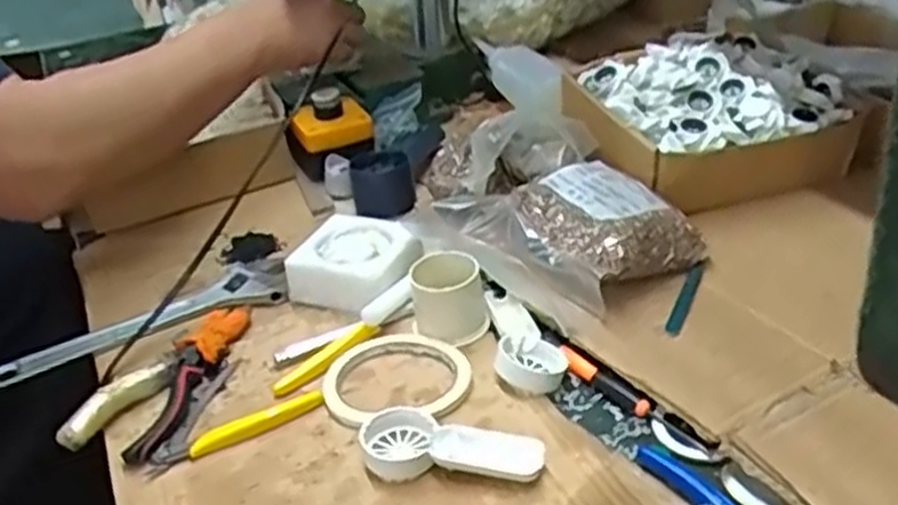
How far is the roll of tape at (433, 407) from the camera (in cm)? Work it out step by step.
Opposite edges: (321, 389), (472, 368)
Actual size across the view: about 10.5 cm
Apparent size = sqrt((472 - 321)^2 + (389 - 368)^2) = 152 px
Focal length: about 860 px
Distance from the camera = focal length * actual size / apparent size = 860 * 10.5 / 152 = 59.4 cm
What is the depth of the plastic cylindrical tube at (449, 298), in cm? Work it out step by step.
Opposite edges: (454, 250), (454, 346)
Actual size across the view: about 6.9 cm
Apparent size = 346 - 250 = 96 px
Distance from the camera = focal length * actual size / apparent size = 860 * 6.9 / 96 = 61.8 cm
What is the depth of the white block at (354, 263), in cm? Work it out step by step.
Opposite edges: (284, 260), (417, 259)
Actual size across the view: about 10.7 cm
Apparent size = sqrt((417 - 284)^2 + (260 - 259)^2) = 133 px
Distance from the camera = focal length * actual size / apparent size = 860 * 10.7 / 133 = 69.2 cm
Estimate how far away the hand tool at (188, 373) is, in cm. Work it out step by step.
Opposite edges: (238, 306), (127, 467)
Actual size across the view: about 13.9 cm
Apparent size = sqrt((238 - 127)^2 + (467 - 306)^2) = 196 px
Distance from the camera = focal length * actual size / apparent size = 860 * 13.9 / 196 = 61.0 cm
